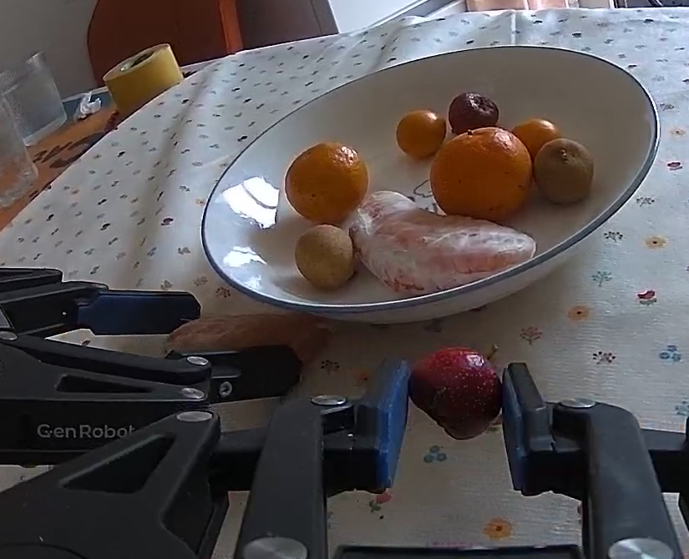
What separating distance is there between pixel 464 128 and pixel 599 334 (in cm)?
14.6

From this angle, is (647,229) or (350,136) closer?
(647,229)

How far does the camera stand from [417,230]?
23.4cm

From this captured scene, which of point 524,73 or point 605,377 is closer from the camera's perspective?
point 605,377

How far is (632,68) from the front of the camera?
0.33 metres

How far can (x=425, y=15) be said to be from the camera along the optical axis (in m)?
1.14

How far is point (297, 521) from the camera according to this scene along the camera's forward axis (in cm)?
6.7

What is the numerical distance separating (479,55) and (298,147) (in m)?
0.11

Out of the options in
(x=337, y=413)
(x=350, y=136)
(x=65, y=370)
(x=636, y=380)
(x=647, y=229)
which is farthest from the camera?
(x=350, y=136)

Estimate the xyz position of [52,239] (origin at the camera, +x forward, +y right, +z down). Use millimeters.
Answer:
(426, -219, -25)

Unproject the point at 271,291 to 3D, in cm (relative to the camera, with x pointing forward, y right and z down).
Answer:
(23.5, -2.8, 0.5)

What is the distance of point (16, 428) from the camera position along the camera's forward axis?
13.4 cm

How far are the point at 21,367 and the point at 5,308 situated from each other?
7.3cm

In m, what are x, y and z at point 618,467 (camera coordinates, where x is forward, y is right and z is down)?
(0.072, 0.034, 0.025)

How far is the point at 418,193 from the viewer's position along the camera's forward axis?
0.29 metres

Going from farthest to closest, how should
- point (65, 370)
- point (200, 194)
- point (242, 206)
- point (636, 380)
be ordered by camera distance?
point (200, 194)
point (242, 206)
point (636, 380)
point (65, 370)

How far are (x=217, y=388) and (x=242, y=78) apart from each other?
0.44 metres

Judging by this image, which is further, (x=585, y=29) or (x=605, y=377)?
(x=585, y=29)

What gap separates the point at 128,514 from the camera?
67 mm

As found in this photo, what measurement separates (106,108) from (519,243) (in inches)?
24.41

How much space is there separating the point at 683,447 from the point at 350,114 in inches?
11.39

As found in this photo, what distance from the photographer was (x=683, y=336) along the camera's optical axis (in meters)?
0.18

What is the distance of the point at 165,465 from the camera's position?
0.08 m
